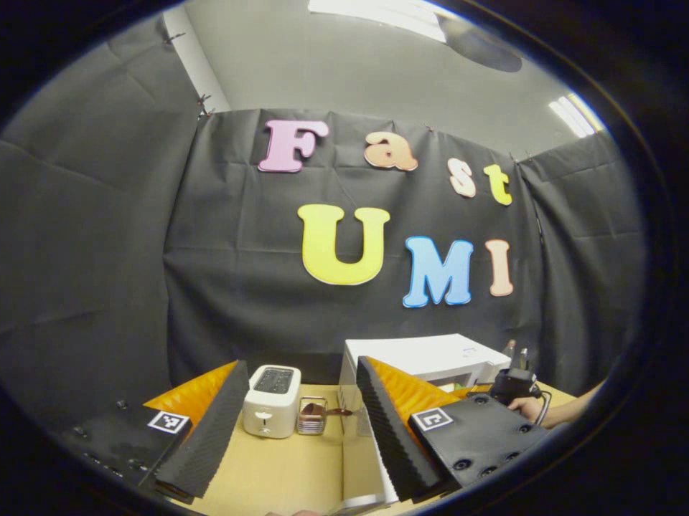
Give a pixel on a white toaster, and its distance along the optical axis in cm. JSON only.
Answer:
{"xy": [269, 401], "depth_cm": 39.5}

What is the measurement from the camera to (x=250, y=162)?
0.822 metres

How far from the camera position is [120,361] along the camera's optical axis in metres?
0.346

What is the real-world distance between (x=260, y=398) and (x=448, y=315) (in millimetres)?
817

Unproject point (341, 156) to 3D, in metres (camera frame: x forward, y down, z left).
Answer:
(0.911, -0.499, -0.007)

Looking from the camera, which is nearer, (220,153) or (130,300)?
(130,300)

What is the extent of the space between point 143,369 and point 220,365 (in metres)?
0.304

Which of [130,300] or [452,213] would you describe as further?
[452,213]

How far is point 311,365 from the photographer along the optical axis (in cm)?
74.2

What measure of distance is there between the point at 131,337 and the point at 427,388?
764mm

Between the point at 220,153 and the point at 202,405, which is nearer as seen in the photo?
the point at 202,405

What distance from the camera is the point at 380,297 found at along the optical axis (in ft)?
2.776

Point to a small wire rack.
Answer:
(311,419)

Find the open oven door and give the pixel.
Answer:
(360,459)

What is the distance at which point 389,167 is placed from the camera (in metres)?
0.944

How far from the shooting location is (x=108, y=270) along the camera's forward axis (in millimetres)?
364

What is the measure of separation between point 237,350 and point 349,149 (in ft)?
3.428

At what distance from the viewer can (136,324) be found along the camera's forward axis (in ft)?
1.478

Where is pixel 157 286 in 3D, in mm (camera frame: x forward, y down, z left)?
(575, 108, 618)

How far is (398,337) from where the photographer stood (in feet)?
2.768
